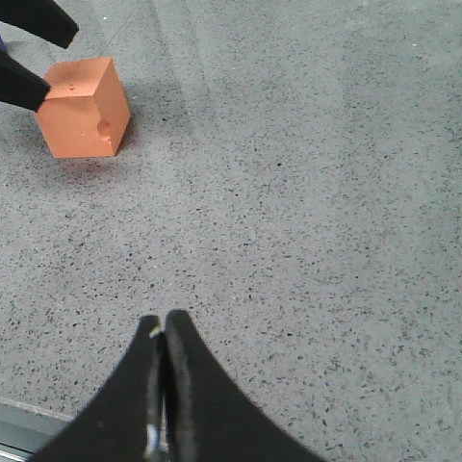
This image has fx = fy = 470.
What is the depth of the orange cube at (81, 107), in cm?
41.0
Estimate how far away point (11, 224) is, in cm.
38.3
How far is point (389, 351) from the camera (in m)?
0.246
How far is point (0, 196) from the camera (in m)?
0.411
